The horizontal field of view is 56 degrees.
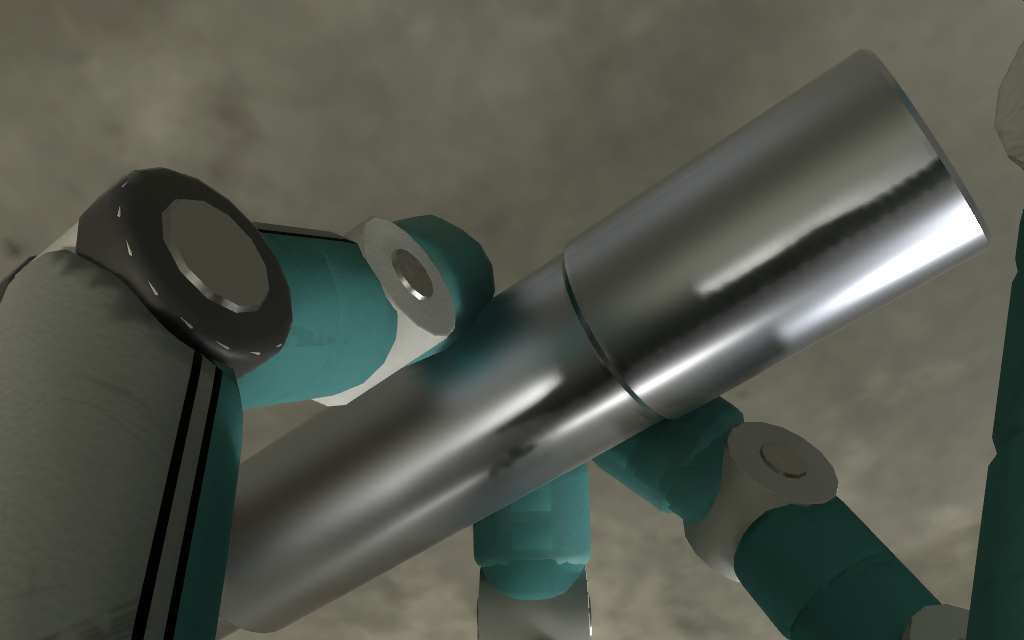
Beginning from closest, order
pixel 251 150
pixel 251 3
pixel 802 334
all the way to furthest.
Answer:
pixel 802 334 → pixel 251 3 → pixel 251 150

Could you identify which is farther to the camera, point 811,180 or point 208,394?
point 811,180

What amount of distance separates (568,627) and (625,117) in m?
0.138

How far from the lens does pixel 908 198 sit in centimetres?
10.0

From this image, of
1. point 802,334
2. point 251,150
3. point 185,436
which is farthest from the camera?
point 251,150

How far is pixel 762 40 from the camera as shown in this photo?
22.7cm

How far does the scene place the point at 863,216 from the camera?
10.1cm

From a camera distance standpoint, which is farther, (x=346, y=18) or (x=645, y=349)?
(x=346, y=18)

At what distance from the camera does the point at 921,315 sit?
0.890 ft

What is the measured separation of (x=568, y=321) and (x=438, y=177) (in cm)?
13.9

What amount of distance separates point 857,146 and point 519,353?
0.148ft

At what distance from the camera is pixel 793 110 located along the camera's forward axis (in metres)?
0.107

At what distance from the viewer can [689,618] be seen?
0.344 metres

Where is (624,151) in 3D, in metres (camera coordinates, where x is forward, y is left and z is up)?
(0.243, -0.028, 0.043)

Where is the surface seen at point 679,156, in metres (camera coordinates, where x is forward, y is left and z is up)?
(0.244, -0.042, 0.041)

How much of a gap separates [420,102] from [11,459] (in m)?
0.191

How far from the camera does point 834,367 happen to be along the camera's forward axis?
0.923 feet

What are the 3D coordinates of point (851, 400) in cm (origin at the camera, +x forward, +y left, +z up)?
(28.8, -10.2, -2.4)

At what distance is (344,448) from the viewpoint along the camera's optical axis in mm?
129

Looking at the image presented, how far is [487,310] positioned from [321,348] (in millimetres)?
39

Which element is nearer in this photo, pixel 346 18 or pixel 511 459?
pixel 511 459

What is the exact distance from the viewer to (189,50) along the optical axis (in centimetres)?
22.8

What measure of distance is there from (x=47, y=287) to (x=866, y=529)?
10.0 cm
